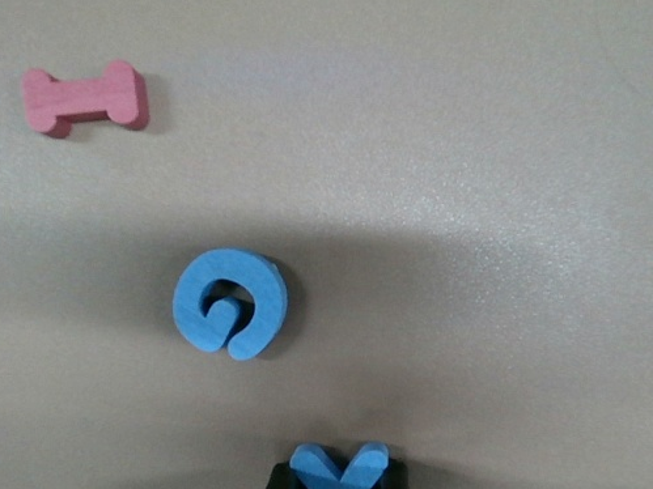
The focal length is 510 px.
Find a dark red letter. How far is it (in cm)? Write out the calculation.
Pixel: (84, 97)
Edges: (23, 106), (147, 93)
Apparent size = √((147 - 23)² + (106 - 93)²) = 125 px
Real size ≈ 3.4 cm
Distance = focal length · real size / apparent size = 510 · 3.4 / 125 = 13.9 cm
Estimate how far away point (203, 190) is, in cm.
14.7
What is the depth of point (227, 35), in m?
0.14
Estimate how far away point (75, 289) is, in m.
0.15
